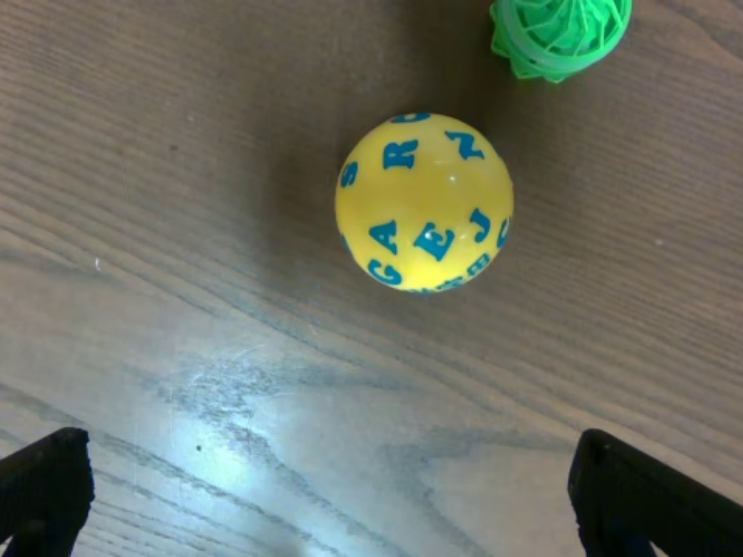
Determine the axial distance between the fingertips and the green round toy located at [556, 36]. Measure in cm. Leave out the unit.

14.8

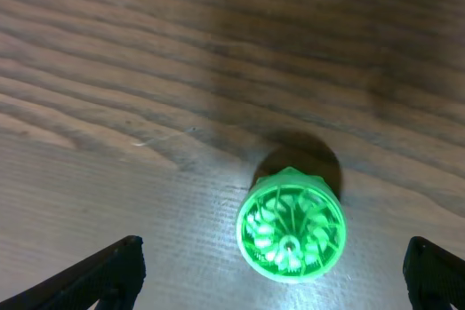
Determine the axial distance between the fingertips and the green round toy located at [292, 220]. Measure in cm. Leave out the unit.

3.1

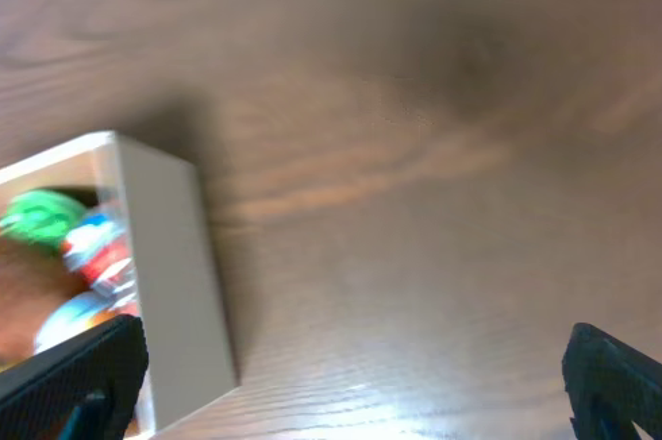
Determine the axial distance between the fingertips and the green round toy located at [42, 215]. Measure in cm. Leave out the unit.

21.1

